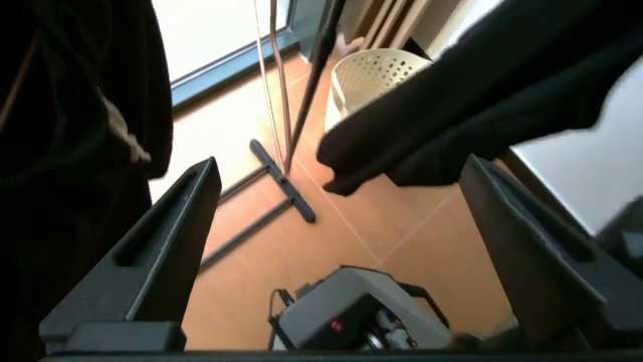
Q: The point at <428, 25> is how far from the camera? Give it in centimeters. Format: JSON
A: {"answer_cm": 134.1}
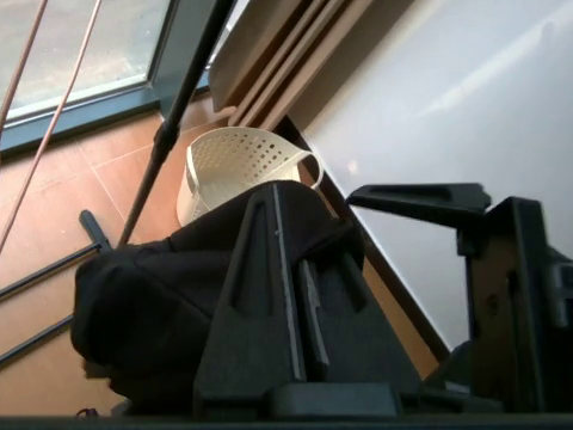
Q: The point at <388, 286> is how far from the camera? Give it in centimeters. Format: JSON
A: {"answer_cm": 157.0}
